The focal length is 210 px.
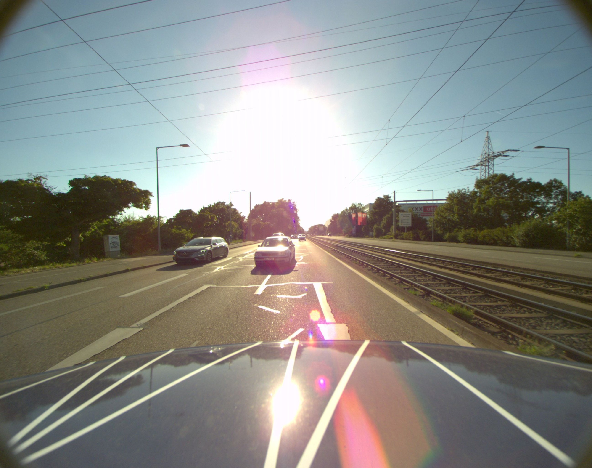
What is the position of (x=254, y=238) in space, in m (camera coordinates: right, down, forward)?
(-10.37, 0.56, 50.64)

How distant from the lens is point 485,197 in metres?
37.8

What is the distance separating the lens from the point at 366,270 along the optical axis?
31.0 ft

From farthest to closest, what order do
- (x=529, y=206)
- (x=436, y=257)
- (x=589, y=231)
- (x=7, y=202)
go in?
1. (x=529, y=206)
2. (x=589, y=231)
3. (x=436, y=257)
4. (x=7, y=202)

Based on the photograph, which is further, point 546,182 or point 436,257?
point 546,182

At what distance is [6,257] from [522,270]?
79.2ft

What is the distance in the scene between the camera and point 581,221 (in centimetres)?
1589

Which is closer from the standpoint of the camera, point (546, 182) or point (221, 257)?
point (221, 257)

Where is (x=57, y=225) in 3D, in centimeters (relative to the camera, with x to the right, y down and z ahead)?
(-1167, -53, 1013)

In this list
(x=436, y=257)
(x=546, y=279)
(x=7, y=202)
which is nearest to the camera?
(x=546, y=279)

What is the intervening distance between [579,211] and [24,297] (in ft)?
103

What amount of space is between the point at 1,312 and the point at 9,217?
270 inches

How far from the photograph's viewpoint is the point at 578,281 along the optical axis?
6536mm

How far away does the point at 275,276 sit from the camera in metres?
8.28

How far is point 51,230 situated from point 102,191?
9.04ft

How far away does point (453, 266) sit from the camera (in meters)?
10.3

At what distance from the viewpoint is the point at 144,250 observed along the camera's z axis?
59.4 feet

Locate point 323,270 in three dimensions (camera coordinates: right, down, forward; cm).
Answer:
(113, 150, 904)

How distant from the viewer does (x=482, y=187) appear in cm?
3544

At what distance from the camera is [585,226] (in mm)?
15674

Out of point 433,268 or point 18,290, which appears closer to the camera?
point 18,290

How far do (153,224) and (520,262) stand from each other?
90.5 feet

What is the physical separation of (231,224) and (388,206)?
53.5m
